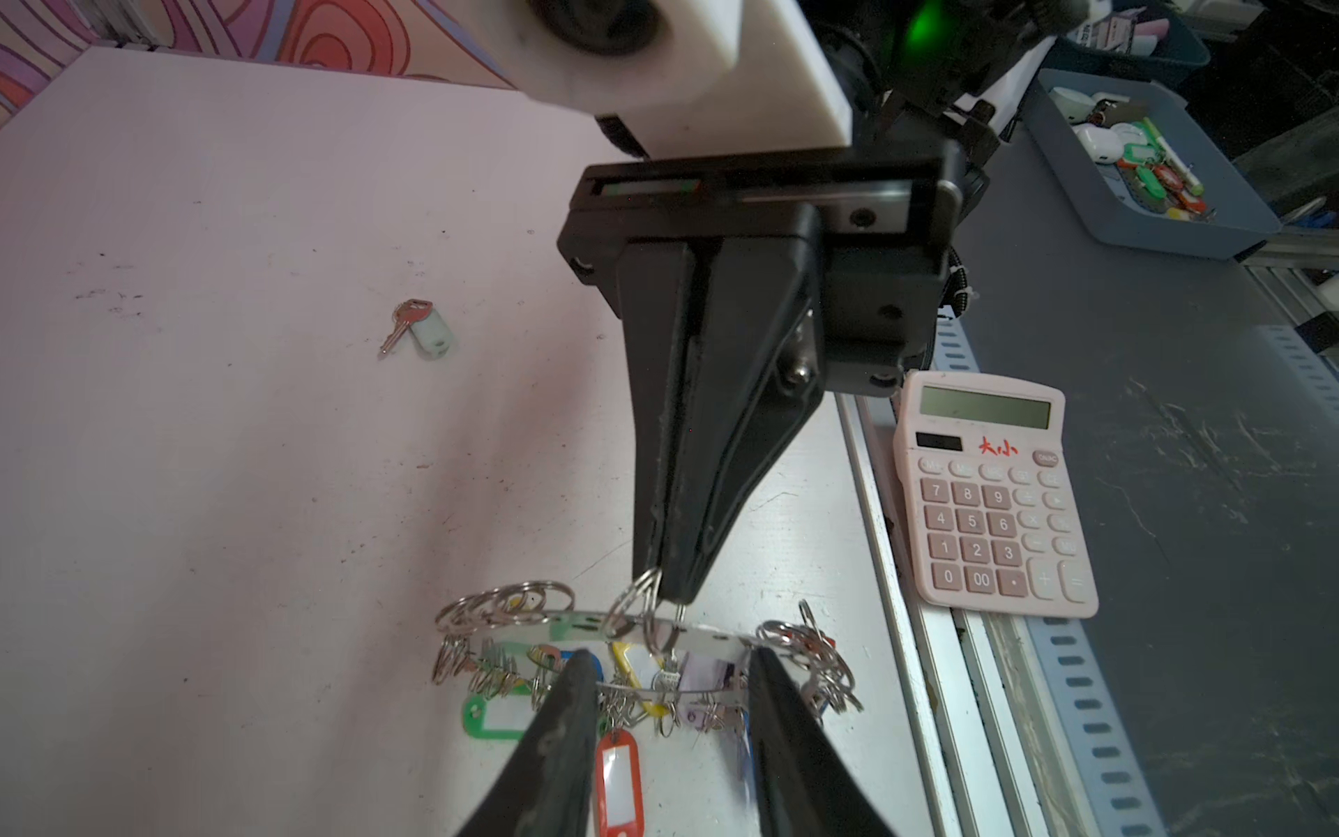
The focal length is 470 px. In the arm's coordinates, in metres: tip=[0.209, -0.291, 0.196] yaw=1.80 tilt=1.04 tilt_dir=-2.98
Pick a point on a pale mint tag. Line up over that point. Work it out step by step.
Pale mint tag: pixel (428, 333)
Spot straight below the gripper: (632, 709)
Gap right in the image ≈ -0.162 m
Gap up in the image ≈ 0.225 m
Image right, in the arm's axes = (cos(yaw), sin(yaw)) = (cos(1.80), sin(1.80)) = (-0.227, 0.974)
Image up, in the arm's axes = (-sin(yaw), cos(yaw)) = (-0.974, -0.227)
Move = gap right × image right + gap up × image up = -0.162 × (-0.227, 0.974) + 0.225 × (-0.974, -0.227) = (-0.182, -0.209) m
Goal = tip + move = (0.209, -0.291) + (-0.182, -0.209) = (0.027, -0.500) m
Distance to move = √((-0.182)² + (-0.209)²) = 0.277 m
Lined up to begin with (within 0.02 m)? 0.277 ≥ 0.02, so no
